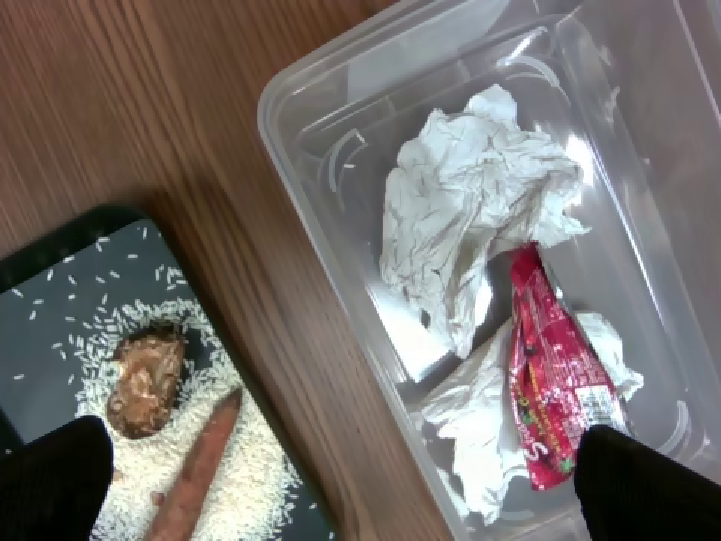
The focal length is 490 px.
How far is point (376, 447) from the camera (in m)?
0.317
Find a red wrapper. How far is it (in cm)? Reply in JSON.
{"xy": [559, 382], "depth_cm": 27.2}
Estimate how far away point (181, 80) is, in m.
0.285
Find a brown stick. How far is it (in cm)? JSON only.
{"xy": [179, 516], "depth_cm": 28.7}
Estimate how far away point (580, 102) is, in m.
0.293
